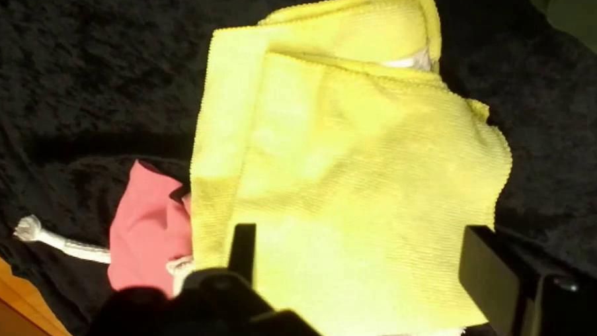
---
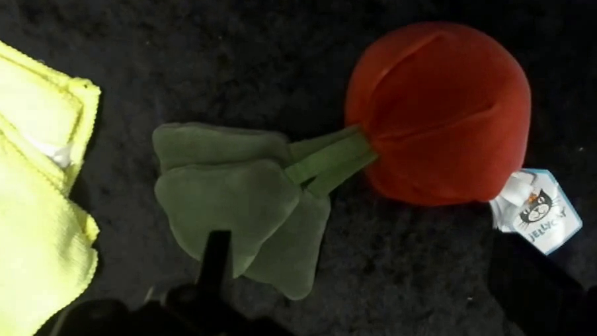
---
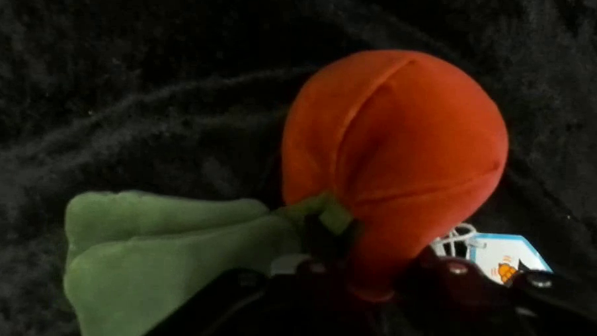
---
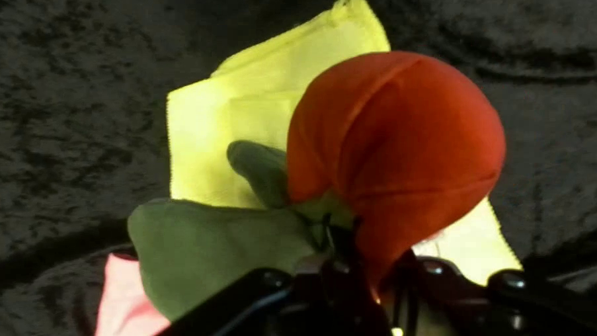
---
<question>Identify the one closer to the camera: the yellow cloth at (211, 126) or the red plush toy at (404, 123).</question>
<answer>The red plush toy.</answer>
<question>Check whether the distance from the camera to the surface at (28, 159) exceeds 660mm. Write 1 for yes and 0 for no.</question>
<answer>0</answer>
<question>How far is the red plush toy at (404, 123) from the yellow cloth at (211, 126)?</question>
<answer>Approximately 168mm.</answer>
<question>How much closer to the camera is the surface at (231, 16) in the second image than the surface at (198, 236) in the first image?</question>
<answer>61mm.</answer>
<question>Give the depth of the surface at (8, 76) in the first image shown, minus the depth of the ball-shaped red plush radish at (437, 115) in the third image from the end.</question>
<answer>150mm.</answer>
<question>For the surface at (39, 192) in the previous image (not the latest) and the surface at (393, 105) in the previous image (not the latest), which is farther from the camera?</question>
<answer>The surface at (39, 192) in the previous image (not the latest).</answer>
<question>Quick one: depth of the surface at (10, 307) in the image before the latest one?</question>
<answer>Approximately 181mm.</answer>
